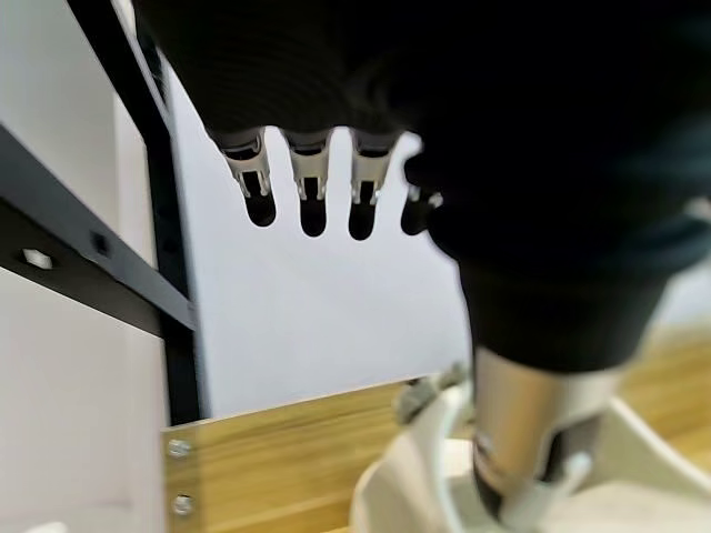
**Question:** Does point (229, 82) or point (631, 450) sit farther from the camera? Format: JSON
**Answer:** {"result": "point (631, 450)"}

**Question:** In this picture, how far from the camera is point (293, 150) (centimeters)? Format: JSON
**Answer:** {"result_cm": 12.5}

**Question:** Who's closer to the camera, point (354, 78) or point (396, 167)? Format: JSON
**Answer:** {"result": "point (354, 78)"}

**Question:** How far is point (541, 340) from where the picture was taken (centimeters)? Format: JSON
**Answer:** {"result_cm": 5.7}

